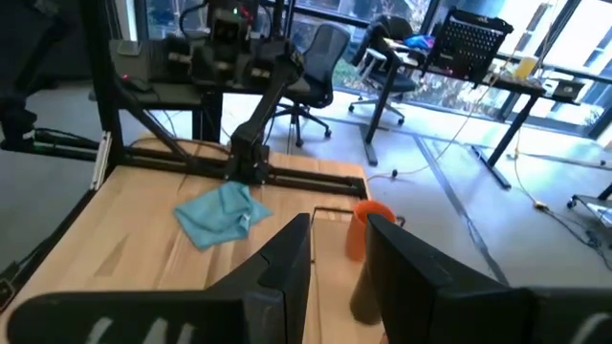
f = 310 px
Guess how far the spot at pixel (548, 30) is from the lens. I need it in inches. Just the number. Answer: 144.0
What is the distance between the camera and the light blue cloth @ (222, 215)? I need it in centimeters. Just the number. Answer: 79.7
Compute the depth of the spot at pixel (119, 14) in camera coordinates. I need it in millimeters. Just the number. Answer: 3136
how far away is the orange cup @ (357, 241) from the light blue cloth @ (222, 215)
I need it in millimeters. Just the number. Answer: 389
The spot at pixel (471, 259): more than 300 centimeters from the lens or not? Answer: No
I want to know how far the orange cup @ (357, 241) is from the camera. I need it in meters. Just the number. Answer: 0.565
